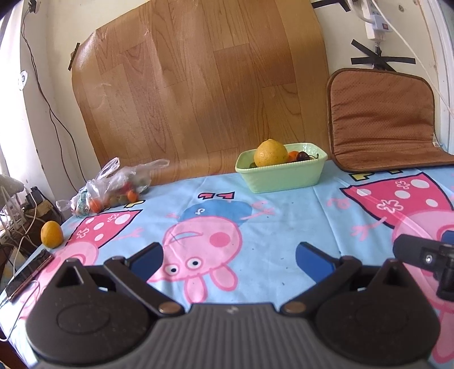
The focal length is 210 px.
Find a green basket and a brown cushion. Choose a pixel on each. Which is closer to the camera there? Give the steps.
Green basket: pixel (297, 174), depth ≈ 35.2 cm
Brown cushion: pixel (380, 113), depth ≈ 41.6 cm
Comparison: 35.2 < 41.6
Answer: green basket
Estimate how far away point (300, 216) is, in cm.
28.9
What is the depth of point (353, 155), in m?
0.448
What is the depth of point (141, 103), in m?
0.520
